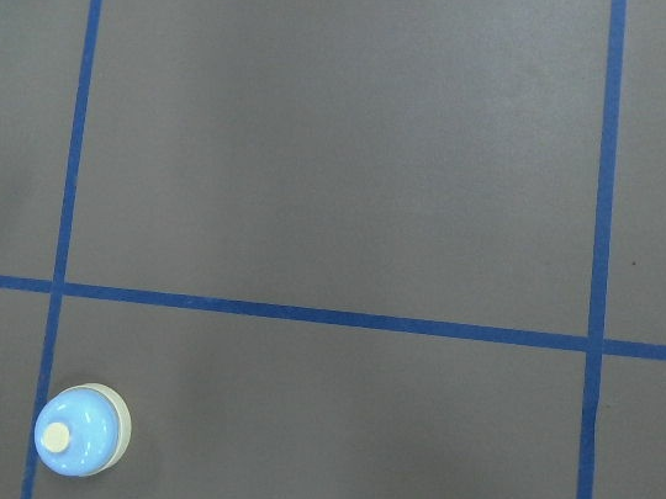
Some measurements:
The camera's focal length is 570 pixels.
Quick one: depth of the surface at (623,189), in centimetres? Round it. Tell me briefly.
From the viewpoint of this photo, the surface at (623,189) is 39 centimetres away.
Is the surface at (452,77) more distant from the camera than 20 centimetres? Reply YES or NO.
YES.
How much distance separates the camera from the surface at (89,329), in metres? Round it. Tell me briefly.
The surface at (89,329) is at a depth of 0.43 metres.
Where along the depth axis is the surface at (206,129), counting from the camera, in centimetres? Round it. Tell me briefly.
The camera sees the surface at (206,129) at a depth of 44 centimetres.
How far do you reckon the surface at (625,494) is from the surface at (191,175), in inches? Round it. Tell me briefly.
Measured point to point, the surface at (625,494) and the surface at (191,175) are 15 inches apart.
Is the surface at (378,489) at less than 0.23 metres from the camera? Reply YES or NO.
NO.
